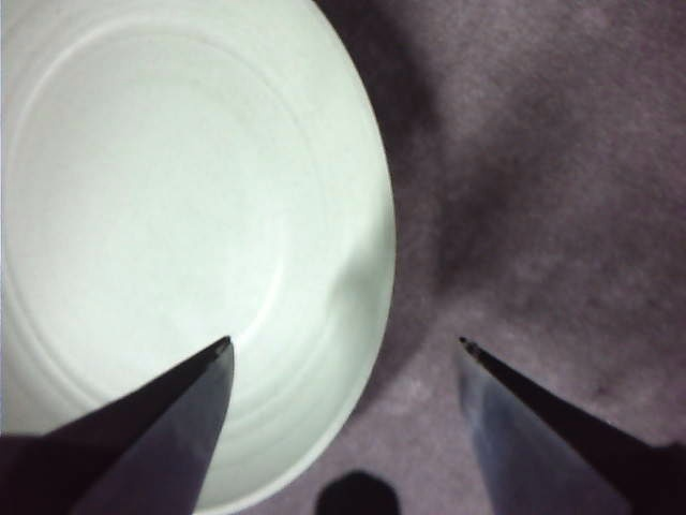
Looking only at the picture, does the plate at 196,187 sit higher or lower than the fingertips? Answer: The plate at 196,187 is higher in the picture.
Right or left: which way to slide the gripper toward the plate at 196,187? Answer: Going by the photo, left.
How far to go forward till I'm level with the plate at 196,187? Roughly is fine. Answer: 2 in or so.
